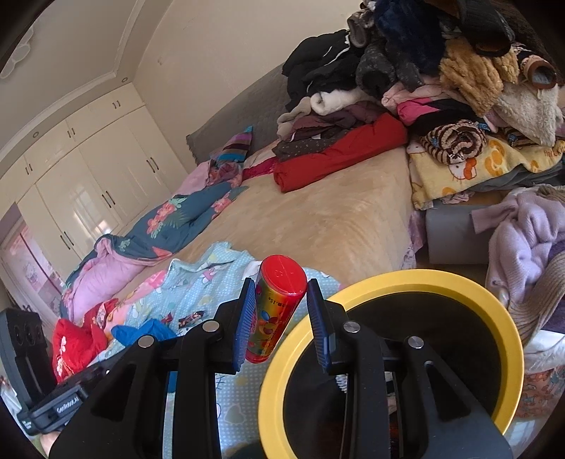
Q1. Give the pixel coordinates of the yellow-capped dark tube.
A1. I can't spot any yellow-capped dark tube.

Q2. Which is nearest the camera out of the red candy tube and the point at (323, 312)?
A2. the point at (323, 312)

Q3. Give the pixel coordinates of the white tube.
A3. There isn't a white tube in this view.

